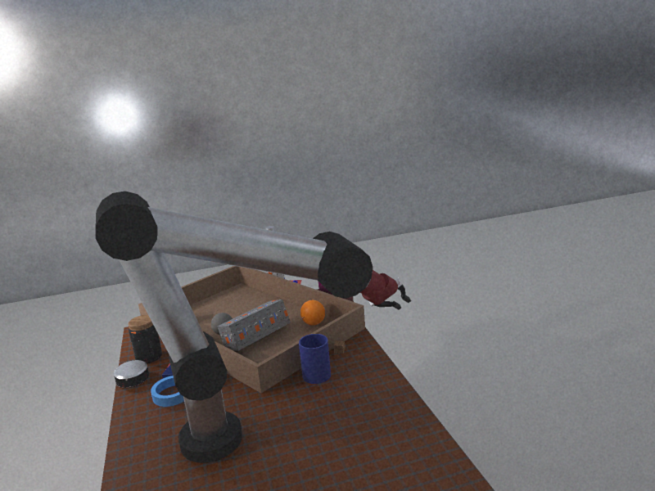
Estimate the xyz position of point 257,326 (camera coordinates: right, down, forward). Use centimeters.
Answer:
(-19.9, 23.2, 150.7)

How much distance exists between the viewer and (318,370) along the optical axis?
4.311ft

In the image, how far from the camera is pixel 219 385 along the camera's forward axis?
1.058 meters

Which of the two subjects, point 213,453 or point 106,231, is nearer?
point 106,231

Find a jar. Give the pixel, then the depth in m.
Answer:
(144,339), 1.452 m

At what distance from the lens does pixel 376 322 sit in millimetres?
2947

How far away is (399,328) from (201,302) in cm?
135.3

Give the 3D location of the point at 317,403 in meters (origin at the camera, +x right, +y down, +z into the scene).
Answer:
(-0.024, 0.373, 1.253)

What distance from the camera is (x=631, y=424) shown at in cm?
202.9

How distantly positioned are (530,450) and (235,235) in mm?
1548

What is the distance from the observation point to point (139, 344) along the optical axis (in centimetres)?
145.5

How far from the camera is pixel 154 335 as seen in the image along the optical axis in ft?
4.827

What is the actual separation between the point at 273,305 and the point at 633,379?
1699 mm

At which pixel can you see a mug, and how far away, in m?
(314, 358), 1.301 m

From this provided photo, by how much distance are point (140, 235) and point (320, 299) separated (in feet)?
2.706

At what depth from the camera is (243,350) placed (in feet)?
4.917

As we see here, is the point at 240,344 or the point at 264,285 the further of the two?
the point at 264,285

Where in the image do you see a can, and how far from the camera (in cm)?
(131, 374), 137.2 cm

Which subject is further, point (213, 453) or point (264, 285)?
point (264, 285)

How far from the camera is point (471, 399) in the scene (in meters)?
2.247
